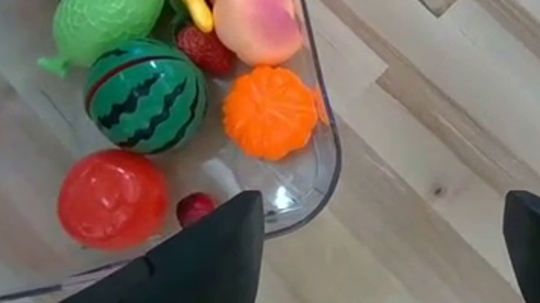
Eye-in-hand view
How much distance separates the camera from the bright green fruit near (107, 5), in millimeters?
281

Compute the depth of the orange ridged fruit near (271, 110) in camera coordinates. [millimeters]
268

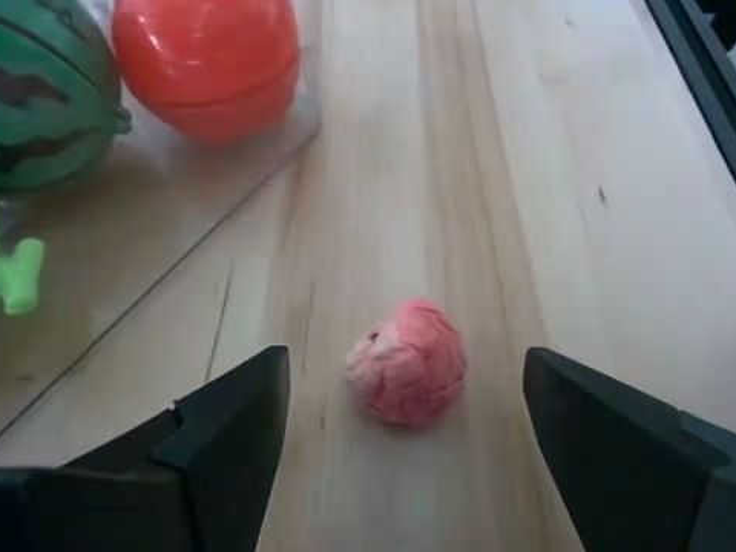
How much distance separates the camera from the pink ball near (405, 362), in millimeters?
110

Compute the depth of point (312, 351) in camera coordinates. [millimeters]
129

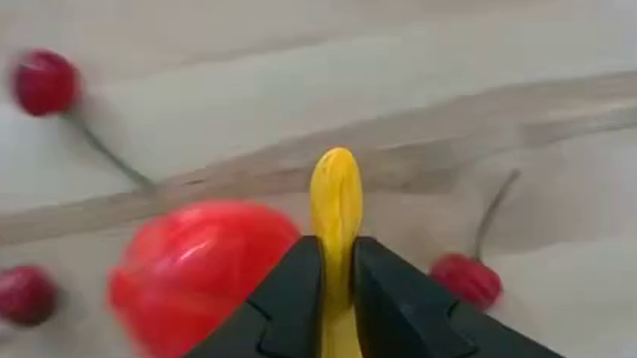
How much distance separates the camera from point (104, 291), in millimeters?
184

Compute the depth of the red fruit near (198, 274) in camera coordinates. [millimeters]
137

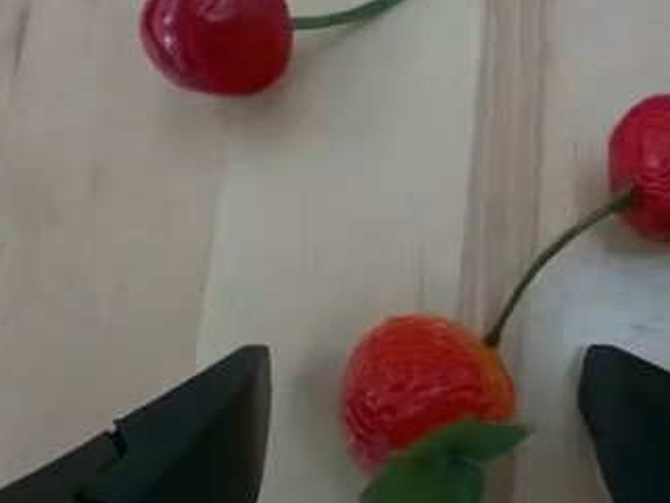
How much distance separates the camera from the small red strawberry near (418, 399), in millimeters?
95

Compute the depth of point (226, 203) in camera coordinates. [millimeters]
123

